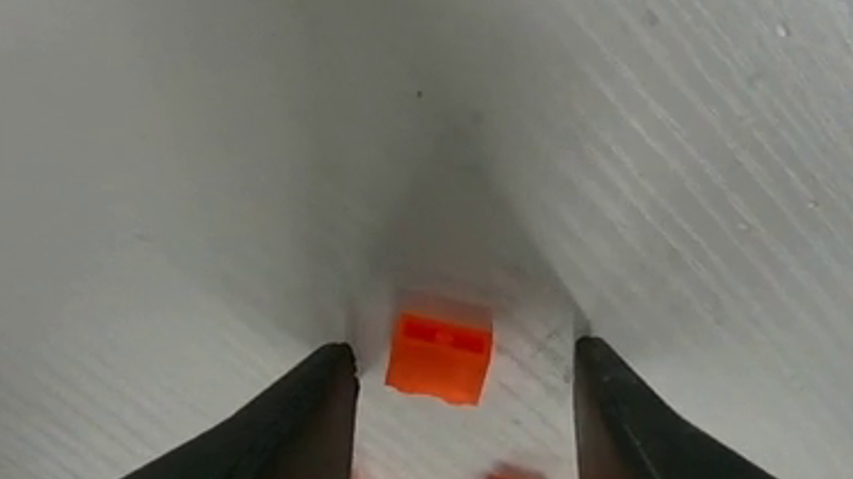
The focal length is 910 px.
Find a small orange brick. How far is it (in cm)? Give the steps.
Pixel: (441, 354)
Edge pixels: (392, 348), (487, 370)
Size in pixels = √((487 − 392)² + (370 − 348)²) = 98 px
Physical size ≈ 1.6 cm
Depth = focal length × physical size ÷ size in pixels = 910 × 1.6 ÷ 98 = 14.9 cm
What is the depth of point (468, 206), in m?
0.141
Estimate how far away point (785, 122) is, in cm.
13.2
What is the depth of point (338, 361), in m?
0.133
